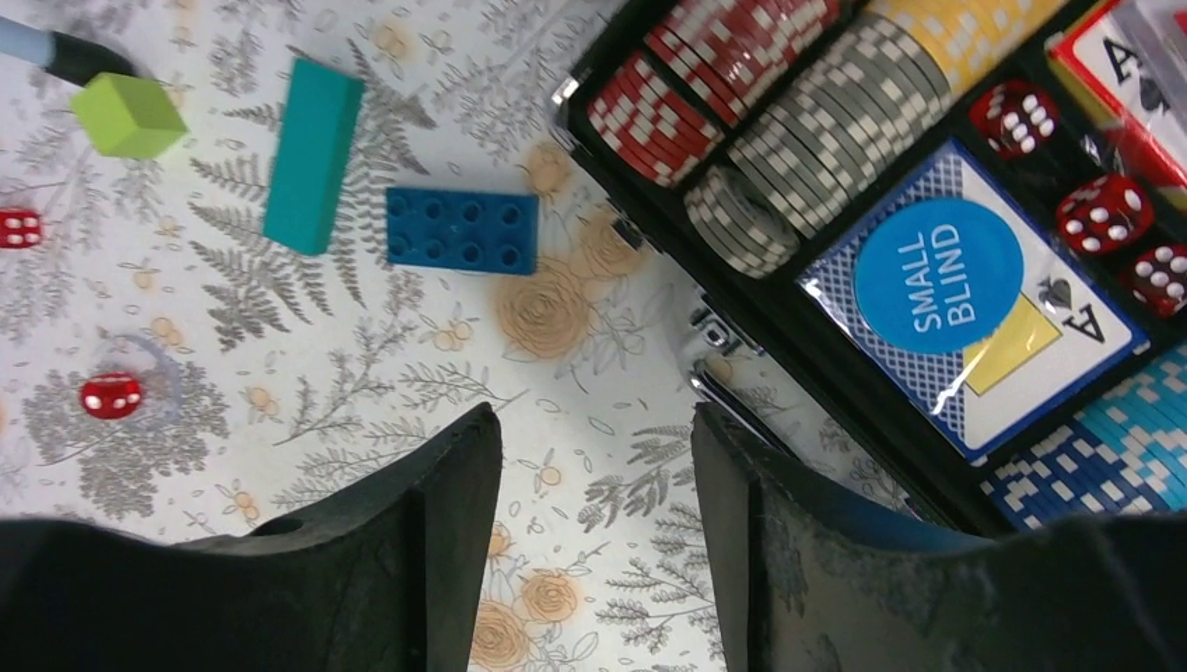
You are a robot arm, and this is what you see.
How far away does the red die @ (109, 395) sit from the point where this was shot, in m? About 0.287 meters from the camera.
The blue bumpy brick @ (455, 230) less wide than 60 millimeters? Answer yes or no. yes
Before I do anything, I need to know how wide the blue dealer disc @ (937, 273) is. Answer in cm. About 5.1 centimeters across.
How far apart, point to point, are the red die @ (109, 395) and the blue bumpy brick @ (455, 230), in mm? Best guess: 195 millimeters.
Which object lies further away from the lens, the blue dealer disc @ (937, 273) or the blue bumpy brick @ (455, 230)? The farther one is the blue bumpy brick.
